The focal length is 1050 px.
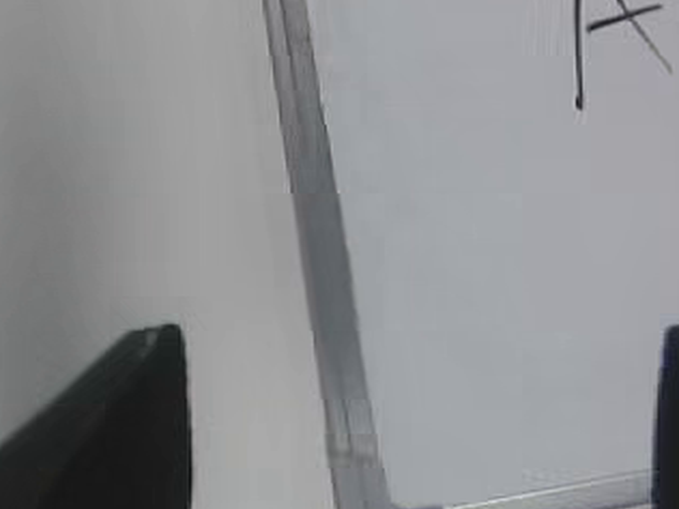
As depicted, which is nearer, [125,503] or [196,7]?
[125,503]

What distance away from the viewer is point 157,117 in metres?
0.465

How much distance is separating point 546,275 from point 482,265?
0.028 metres

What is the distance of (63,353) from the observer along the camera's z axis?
1.470ft

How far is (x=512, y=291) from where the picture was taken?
1.485ft

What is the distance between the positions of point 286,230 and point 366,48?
0.090 metres

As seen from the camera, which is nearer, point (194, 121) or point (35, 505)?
point (35, 505)

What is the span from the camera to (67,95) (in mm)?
467

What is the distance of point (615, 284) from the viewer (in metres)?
0.453

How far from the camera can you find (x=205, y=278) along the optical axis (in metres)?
0.454

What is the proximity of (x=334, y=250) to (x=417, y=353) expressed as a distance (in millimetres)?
56

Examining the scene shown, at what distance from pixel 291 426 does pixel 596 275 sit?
14.3 cm

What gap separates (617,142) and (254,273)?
17.0 cm

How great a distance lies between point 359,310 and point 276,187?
64mm

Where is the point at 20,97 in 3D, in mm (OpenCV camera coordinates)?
(-140, -69, 466)

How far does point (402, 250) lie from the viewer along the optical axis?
0.455 metres

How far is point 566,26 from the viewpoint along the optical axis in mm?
473

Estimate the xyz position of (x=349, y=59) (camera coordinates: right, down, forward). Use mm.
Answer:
(4, -88, 469)

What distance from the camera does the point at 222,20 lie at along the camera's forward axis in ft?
1.552

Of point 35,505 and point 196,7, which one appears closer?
point 35,505

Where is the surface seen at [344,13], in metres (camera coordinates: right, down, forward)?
(0.002, -0.109, 0.473)
